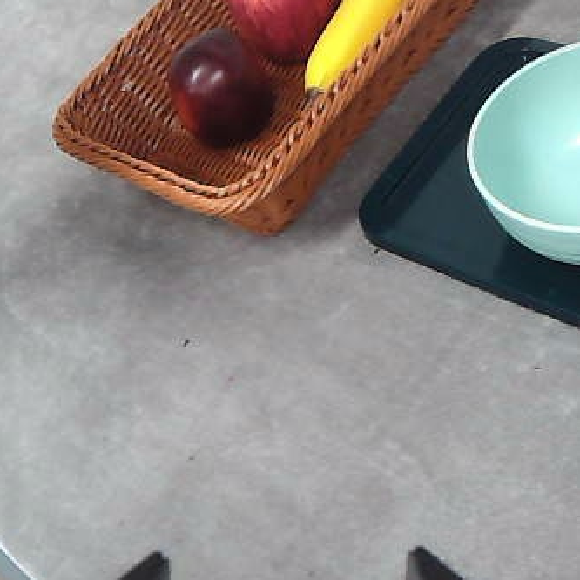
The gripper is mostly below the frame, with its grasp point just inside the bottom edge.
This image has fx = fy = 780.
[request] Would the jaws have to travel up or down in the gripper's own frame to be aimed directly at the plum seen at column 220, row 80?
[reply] It's up in the gripper's frame.
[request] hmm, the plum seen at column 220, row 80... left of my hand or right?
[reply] Left, I think.
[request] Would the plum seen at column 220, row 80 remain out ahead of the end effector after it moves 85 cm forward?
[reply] No
